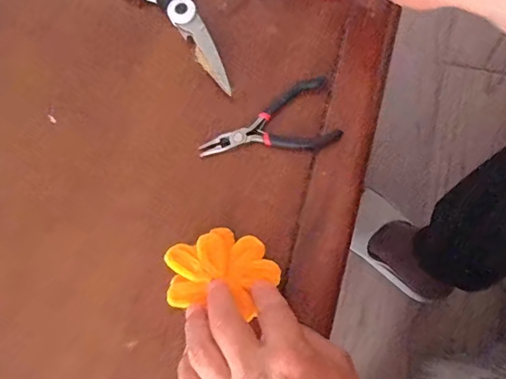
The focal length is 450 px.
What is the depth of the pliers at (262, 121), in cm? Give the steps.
Edge pixels: (200, 157), (327, 79)
Physical size across the line of sight ~ 12.7 cm
Apparent size = sqrt((327 - 200)**2 + (157 - 79)**2) = 149 px
Distance = focal length * physical size / apparent size = 450 * 12.7 / 149 = 38.4 cm
